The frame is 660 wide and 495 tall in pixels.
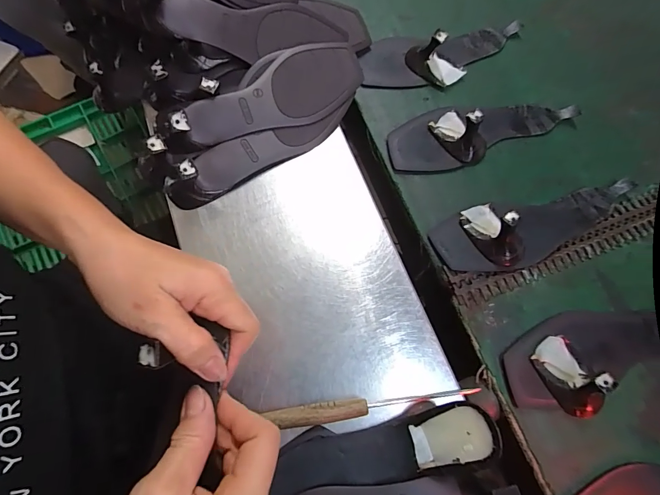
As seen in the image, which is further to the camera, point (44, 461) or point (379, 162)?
point (379, 162)

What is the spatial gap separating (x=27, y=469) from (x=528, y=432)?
362 mm

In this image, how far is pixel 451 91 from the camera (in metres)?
0.455

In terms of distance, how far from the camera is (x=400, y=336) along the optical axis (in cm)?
33.8

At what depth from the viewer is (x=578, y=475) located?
321mm

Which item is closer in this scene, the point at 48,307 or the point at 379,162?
the point at 48,307

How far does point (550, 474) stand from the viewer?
0.320 meters

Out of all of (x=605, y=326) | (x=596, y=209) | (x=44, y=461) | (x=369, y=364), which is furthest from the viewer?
(x=596, y=209)

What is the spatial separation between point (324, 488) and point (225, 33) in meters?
0.421

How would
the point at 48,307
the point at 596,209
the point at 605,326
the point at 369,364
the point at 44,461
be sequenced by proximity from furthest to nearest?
the point at 596,209 → the point at 605,326 → the point at 369,364 → the point at 48,307 → the point at 44,461

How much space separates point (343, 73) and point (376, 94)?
56mm

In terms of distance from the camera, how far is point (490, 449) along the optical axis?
0.260 meters

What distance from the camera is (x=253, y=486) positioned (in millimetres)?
193

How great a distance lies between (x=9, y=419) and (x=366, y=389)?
23.6cm

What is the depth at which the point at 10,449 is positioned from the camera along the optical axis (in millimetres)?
178

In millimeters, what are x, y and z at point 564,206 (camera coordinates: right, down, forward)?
(258, -45, 407)

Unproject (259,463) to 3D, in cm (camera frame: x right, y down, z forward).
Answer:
(-3.8, 11.7, 20.1)

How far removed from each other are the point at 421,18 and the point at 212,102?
31.4 cm

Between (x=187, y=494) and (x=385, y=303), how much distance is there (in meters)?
0.212

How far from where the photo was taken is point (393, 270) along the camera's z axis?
361 millimetres

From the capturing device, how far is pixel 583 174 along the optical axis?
42.3 centimetres

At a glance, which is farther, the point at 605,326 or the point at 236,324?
the point at 605,326

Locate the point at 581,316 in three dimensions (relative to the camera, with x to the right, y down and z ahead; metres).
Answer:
(0.248, 0.068, 0.365)
